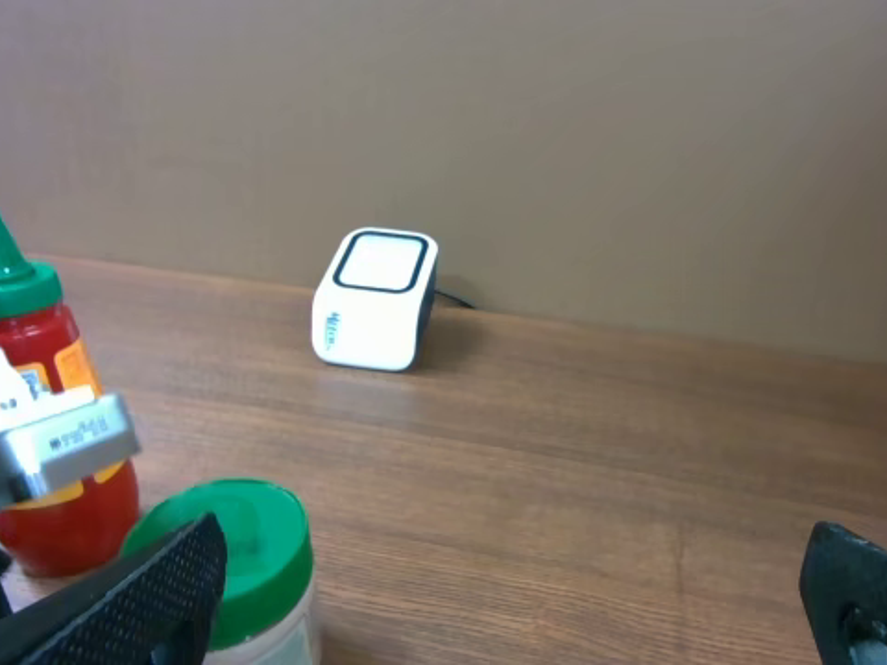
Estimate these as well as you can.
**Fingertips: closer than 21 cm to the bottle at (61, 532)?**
Nope.

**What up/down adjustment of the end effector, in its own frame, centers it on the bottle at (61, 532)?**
Down: 13.3 cm.

